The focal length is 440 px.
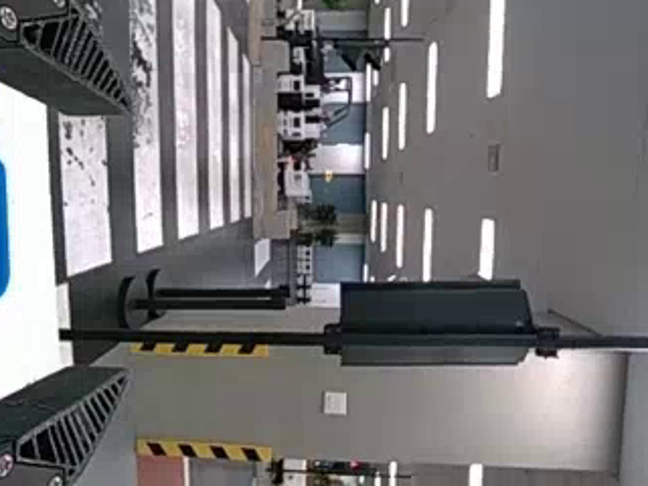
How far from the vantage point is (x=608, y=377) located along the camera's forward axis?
2415 millimetres

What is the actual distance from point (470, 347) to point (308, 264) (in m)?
11.193

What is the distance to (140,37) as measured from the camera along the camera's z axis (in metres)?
2.473

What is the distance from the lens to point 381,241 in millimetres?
10455

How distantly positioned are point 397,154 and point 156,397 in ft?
24.256

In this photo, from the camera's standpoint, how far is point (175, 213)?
123.78 inches

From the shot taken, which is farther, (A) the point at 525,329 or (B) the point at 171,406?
(B) the point at 171,406

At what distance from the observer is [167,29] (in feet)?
9.503

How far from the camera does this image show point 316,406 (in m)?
2.434

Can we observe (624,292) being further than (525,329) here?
Yes

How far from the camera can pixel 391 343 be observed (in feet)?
5.366

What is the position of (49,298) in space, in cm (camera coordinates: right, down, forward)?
(-35.1, 7.2, 53.2)

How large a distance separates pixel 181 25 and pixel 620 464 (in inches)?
155.42

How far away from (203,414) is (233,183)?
10.726 ft

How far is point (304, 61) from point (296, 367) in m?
8.046

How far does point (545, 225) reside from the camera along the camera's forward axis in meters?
3.289

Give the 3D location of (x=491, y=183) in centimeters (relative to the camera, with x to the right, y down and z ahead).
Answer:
(159.0, -57.4, 432.6)

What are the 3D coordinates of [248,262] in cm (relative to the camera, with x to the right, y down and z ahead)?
(-109.8, 27.7, 622.9)

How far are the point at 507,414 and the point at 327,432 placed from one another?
980 millimetres

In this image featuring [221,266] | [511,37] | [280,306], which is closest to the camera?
[280,306]

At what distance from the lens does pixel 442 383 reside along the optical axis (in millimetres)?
2420

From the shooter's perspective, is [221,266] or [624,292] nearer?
[624,292]

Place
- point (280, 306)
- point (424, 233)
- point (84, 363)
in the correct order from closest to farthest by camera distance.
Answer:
1. point (84, 363)
2. point (280, 306)
3. point (424, 233)
